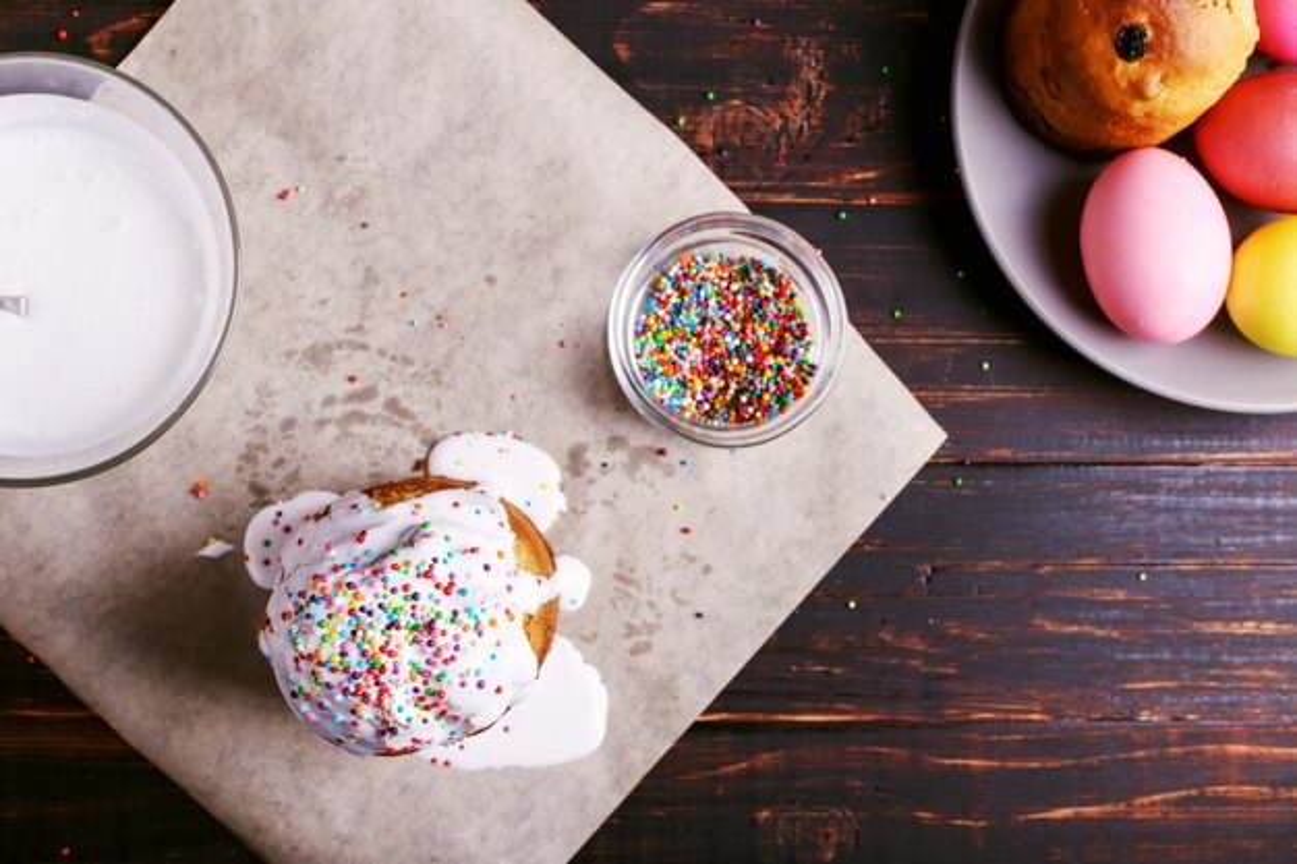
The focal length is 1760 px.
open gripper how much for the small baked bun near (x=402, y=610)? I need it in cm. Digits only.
7.8
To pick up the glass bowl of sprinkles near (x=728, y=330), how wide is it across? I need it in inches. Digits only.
2.7
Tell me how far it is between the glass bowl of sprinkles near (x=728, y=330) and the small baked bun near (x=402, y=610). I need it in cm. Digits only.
13.2
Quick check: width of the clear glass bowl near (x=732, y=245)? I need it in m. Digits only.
0.070
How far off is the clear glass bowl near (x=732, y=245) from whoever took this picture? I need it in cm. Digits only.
53.1
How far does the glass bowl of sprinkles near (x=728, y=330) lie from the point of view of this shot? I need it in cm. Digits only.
52.6
